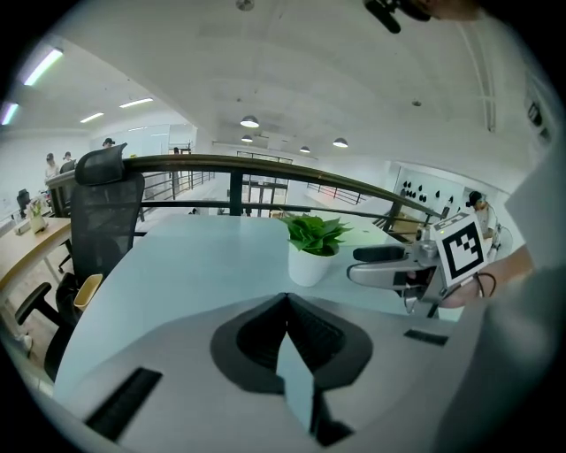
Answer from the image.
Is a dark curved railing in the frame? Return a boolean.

True

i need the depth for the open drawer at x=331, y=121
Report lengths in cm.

No open drawer in view

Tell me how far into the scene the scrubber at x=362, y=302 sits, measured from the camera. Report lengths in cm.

No scrubber in view

